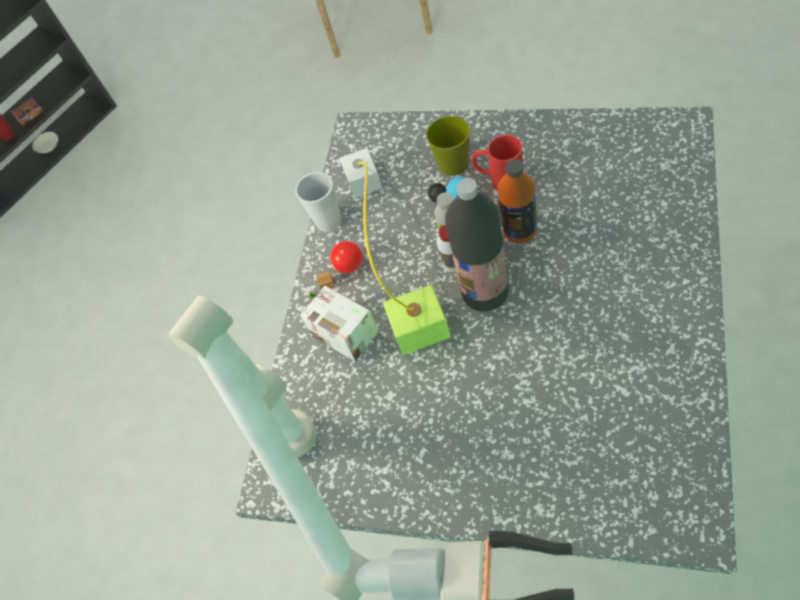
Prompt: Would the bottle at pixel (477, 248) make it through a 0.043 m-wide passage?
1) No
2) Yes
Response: 1)

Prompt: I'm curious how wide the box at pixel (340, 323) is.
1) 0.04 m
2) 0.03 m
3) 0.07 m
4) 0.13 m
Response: 4)

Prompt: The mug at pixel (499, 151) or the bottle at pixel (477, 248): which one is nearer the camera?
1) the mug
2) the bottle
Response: 2)

